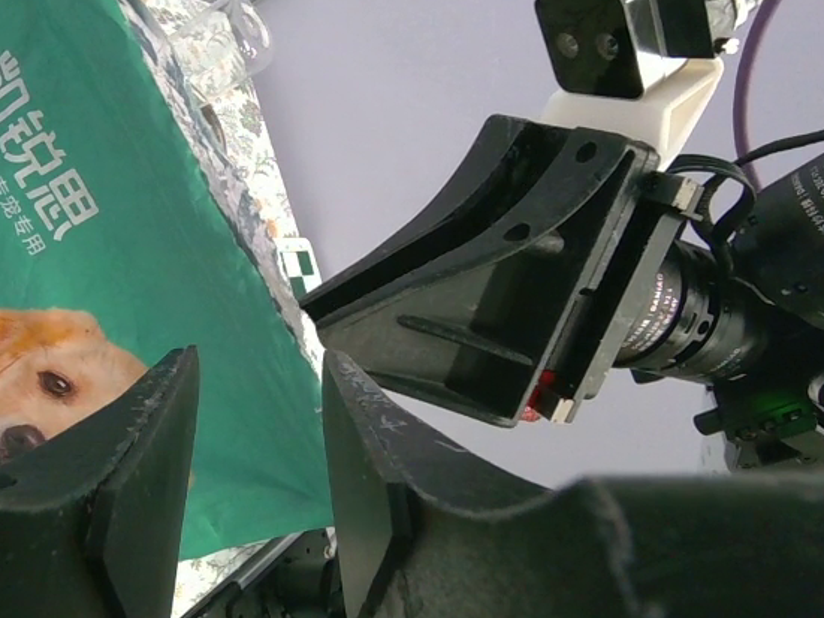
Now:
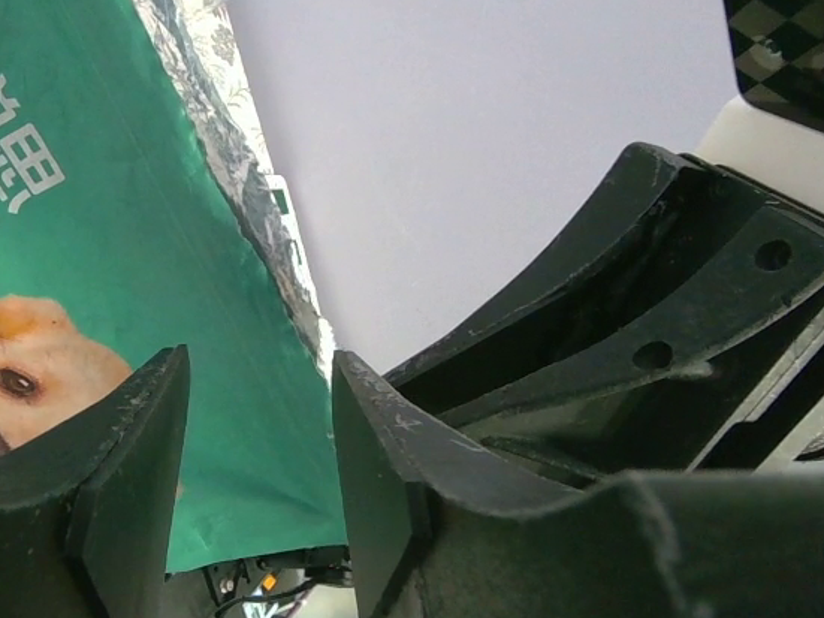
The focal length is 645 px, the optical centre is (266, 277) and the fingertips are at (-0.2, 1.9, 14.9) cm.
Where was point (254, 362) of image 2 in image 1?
[253, 353]
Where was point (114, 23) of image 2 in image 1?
[137, 88]
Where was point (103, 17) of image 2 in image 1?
[129, 84]
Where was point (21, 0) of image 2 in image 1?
[69, 75]
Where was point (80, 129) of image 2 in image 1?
[110, 171]
